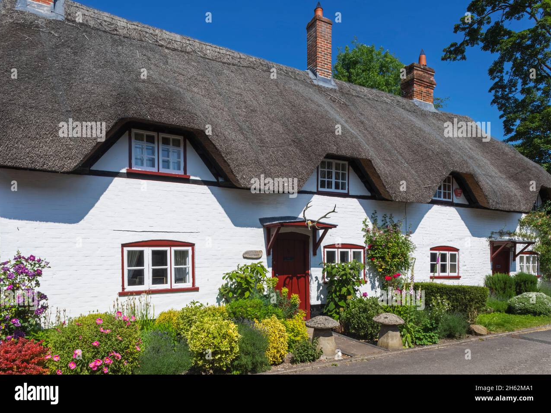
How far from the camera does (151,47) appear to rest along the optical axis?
10895mm

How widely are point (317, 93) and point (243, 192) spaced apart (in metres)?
5.61

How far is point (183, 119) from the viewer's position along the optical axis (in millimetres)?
8361

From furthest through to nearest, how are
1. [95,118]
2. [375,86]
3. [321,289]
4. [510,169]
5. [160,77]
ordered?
1. [375,86]
2. [510,169]
3. [321,289]
4. [160,77]
5. [95,118]

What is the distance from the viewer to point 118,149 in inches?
329

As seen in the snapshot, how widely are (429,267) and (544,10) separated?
46.1ft

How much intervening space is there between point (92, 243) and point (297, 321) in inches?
163

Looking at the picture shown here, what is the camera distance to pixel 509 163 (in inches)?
628

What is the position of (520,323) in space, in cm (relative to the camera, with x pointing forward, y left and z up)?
(1117, -634, -304)

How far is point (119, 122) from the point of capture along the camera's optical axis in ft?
25.7

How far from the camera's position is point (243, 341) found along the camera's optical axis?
6920 millimetres

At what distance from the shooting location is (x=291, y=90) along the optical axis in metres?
12.6

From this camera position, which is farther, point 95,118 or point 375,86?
point 375,86

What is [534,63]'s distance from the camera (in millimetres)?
19901

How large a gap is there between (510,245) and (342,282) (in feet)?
27.3

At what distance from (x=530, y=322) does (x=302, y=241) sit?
642 centimetres

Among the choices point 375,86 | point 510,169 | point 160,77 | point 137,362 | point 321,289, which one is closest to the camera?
point 137,362

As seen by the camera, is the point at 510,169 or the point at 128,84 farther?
the point at 510,169

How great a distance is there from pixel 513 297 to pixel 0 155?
1389 centimetres

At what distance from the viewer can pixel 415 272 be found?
12.8m

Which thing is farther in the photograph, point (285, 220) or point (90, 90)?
point (285, 220)

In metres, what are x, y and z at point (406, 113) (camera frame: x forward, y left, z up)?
(15.75, -4.78, 3.39)

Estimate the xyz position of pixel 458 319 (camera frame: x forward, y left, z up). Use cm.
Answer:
(978, -415, -255)
